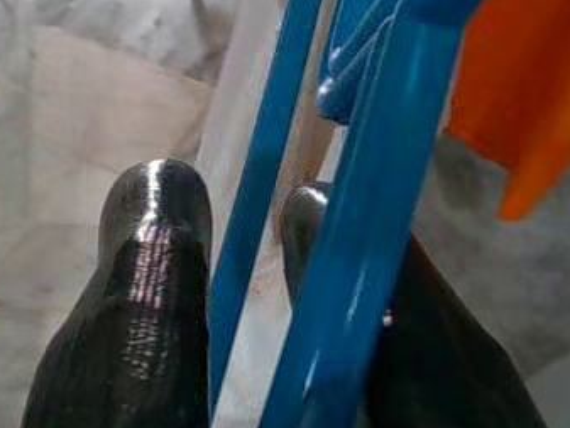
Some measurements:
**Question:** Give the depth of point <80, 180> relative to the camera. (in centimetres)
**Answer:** 90.9 cm.

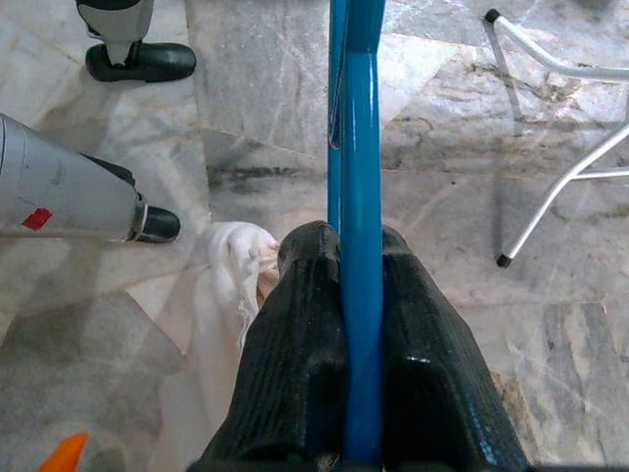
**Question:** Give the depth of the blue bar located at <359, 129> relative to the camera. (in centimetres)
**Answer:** 6.8 cm.

